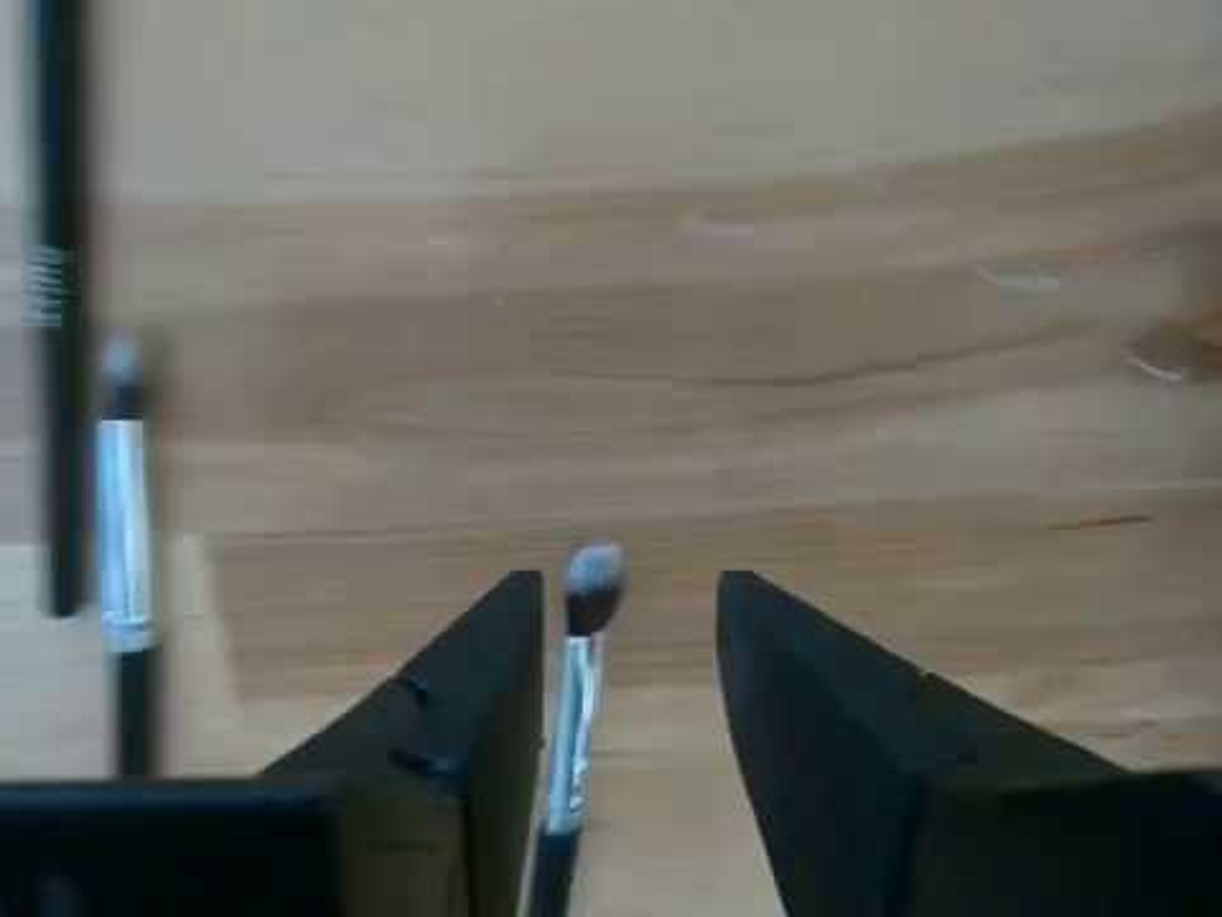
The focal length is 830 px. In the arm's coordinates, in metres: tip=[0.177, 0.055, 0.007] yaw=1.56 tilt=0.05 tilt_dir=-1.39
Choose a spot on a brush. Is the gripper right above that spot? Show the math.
Brush: at (123, 436)
Going straight down, the gripper lands at: (633, 469)
Error right in the picture ≈ -0.082 m
Error up in the picture ≈ 0.013 m
Picture right, in the arm's axes = (cos(yaw), sin(yaw)) = (cos(1.56), sin(1.56)) = (0.011, 1.000)
Picture up, in the arm's axes = (-sin(yaw), cos(yaw)) = (-1.000, 0.011)
Move = error right × picture right + error up × picture up = -0.082 × (0.011, 1.000) + 0.013 × (-1.000, 0.011) = (-0.014, -0.082) m
Target = tip + move = (0.177, 0.055) + (-0.014, -0.082) = (0.163, -0.027) m
Length of the move = √((-0.014)² + (-0.082)²) = 0.083 m
Lined up (within 0.02 m)? 0.083 ≥ 0.02, so no
